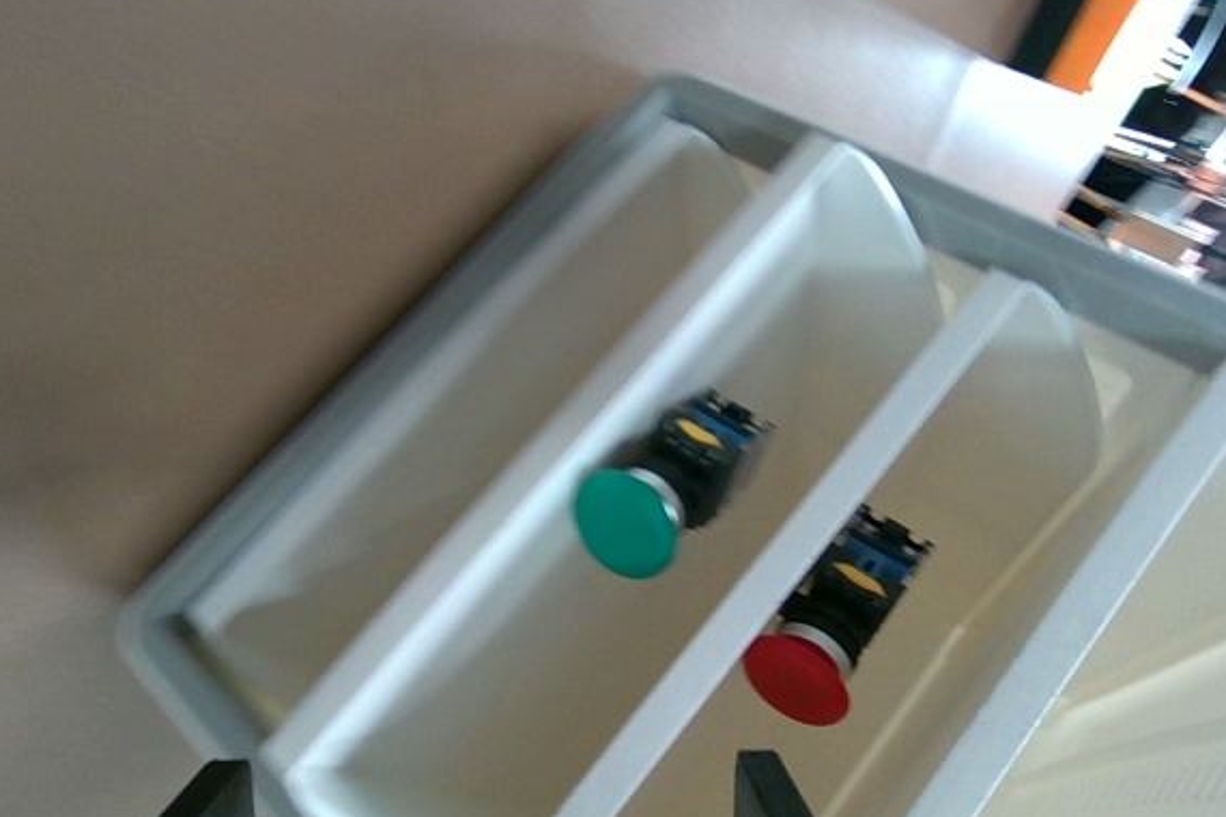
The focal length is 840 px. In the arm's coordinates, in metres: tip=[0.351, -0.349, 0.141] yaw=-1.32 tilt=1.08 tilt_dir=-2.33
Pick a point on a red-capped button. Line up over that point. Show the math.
Red-capped button: at (799, 676)
Where the gripper would land: (118, 378)
Offset right in the picture ≈ 0.101 m
Offset up in the picture ≈ -0.086 m
Picture right, in the arm's axes = (cos(yaw), sin(yaw)) = (cos(-1.32), sin(-1.32)) = (0.248, -0.969)
Picture up, in the arm's axes = (-sin(yaw), cos(yaw)) = (0.969, 0.248)
Move = offset right * picture right + offset up * picture up = 0.101 * (0.248, -0.969) + (-0.086) * (0.969, 0.248) = (-0.058, -0.119) m
Goal = tip + move = (0.351, -0.349) + (-0.058, -0.119) = (0.293, -0.468) m
Distance to move = sqrt((-0.058)^2 + (-0.119)^2) = 0.132 m
Already lined up (within 0.02 m)? 0.132 >= 0.02, so no
